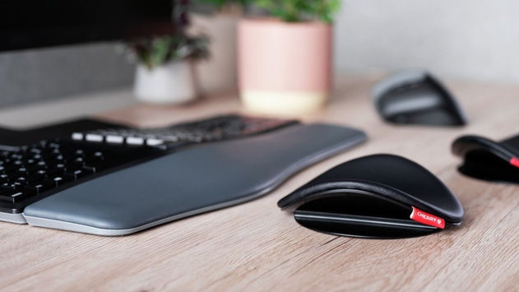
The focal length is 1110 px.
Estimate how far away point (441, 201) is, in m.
0.794
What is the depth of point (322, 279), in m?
0.729
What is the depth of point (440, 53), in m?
1.589
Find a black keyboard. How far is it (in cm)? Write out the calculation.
Location: (183, 132)
Opposite edges: (73, 140), (294, 122)
Span in pixels = √((294 − 73)² + (140 − 122)²) = 222 px
Actual span ≈ 19.4 cm
Depth = focal length × actual span / span in pixels = 1110 × 19.4 / 222 = 97.0 cm
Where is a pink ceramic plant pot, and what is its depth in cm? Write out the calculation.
Location: (284, 66)
Opposite edges: (238, 37), (329, 92)
Span in pixels = √((329 − 238)² + (92 − 37)²) = 106 px
Actual span ≈ 11.4 cm
Depth = focal length × actual span / span in pixels = 1110 × 11.4 / 106 = 119.4 cm
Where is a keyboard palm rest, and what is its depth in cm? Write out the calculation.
Location: (189, 180)
Opposite edges: (29, 222), (362, 133)
Span in pixels = √((362 − 29)² + (222 − 133)²) = 345 px
Actual span ≈ 26.1 cm
Depth = focal length × actual span / span in pixels = 1110 × 26.1 / 345 = 84.0 cm
